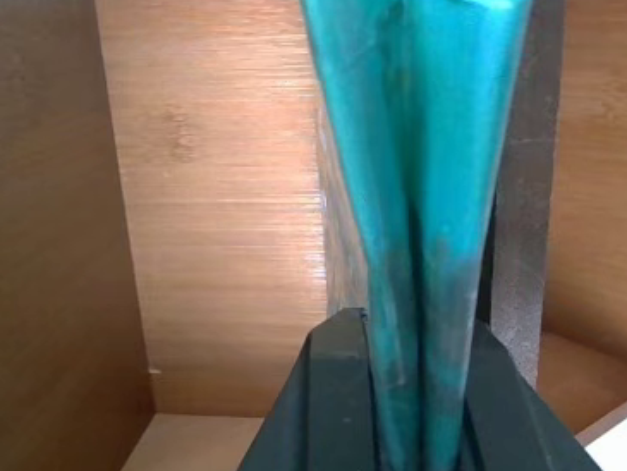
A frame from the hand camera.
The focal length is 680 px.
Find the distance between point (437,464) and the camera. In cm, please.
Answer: 6.5 cm
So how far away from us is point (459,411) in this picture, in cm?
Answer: 6.5 cm
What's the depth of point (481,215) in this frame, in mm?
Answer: 61 mm
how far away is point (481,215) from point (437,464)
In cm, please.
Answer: 2.5 cm
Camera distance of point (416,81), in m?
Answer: 0.064 m
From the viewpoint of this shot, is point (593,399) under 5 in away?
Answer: No
